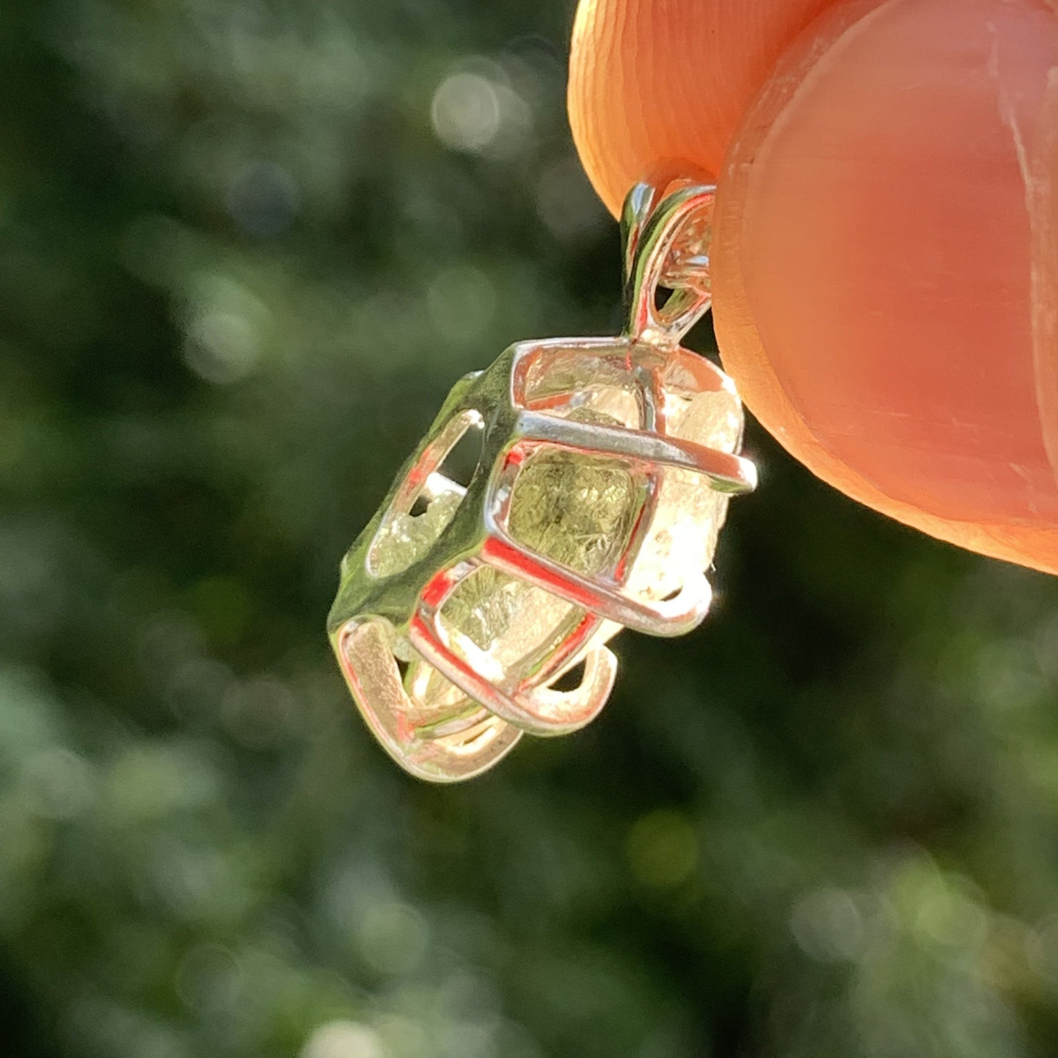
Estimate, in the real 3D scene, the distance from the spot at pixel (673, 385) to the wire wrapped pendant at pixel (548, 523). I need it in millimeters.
5 millimetres
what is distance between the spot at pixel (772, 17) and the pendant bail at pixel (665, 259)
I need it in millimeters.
8 millimetres
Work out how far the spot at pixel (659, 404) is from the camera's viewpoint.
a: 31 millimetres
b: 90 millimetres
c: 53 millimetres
c
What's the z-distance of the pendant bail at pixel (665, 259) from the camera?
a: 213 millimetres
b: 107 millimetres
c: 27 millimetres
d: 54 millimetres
d
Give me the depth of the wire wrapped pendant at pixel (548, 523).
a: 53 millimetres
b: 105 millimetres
a
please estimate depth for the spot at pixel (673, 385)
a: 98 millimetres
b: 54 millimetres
b
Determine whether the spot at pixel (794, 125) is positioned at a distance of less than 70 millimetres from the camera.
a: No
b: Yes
b
